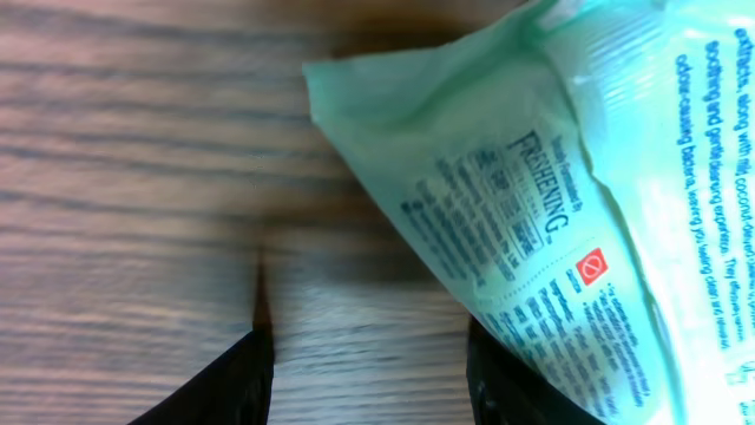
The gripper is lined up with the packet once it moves 1.2 in to the right and 2.1 in up.
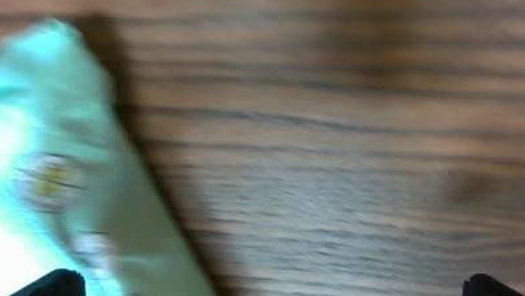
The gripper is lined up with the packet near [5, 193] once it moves 2.6 in to the left and 0.6 in up.
